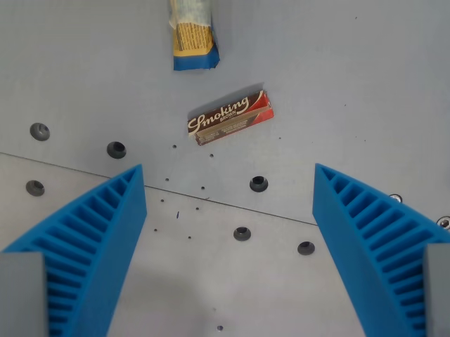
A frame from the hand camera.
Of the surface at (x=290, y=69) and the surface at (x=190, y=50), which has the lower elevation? The surface at (x=290, y=69)
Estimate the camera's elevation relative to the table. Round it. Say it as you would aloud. Fifteen inches
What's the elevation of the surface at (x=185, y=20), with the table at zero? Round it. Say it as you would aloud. One inch
